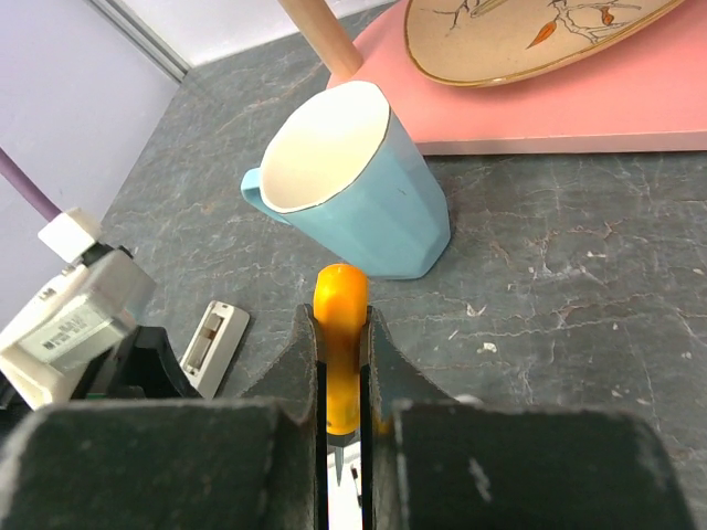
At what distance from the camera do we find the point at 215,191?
0.485 m

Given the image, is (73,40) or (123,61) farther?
(123,61)

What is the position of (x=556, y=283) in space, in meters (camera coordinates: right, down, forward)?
(0.113, 0.010, 0.238)

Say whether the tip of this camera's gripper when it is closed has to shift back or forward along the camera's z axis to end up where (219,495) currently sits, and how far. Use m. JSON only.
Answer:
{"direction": "back", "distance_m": 0.110}

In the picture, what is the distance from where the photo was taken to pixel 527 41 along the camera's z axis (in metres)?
0.275

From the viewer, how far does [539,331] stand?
23.2cm

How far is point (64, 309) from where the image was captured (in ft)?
0.533

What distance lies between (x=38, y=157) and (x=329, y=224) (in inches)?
24.36

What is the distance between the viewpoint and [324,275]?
12.3cm

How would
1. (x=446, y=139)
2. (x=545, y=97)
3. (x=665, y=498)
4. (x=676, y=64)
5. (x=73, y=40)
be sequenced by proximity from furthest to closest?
(x=73, y=40) → (x=446, y=139) → (x=545, y=97) → (x=676, y=64) → (x=665, y=498)

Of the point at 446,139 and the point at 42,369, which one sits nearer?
the point at 42,369

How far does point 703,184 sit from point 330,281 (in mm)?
216

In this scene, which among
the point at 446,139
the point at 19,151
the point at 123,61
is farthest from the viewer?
the point at 123,61

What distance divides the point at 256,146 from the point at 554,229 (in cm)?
34.1

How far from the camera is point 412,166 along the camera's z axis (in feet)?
0.723

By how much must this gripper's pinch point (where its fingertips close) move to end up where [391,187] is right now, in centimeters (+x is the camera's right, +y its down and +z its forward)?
(2.2, -5.7, 6.2)

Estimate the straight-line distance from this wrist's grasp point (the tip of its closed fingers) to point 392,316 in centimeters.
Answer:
14.1

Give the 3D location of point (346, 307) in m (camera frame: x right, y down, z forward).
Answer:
(-0.001, 0.012, 0.121)

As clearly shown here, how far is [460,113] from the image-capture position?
295mm

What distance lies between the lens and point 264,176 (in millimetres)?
238

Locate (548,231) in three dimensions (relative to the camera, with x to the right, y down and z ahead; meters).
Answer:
(0.116, -0.020, 0.254)

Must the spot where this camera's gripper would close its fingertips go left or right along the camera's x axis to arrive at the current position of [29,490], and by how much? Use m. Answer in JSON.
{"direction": "left", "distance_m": 0.021}

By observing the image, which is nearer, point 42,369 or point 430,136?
point 42,369

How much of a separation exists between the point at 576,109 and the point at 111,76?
71.4 cm

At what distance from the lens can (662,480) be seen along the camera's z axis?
0.030 meters

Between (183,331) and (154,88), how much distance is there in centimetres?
53.5

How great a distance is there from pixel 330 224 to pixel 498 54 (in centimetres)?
17.5
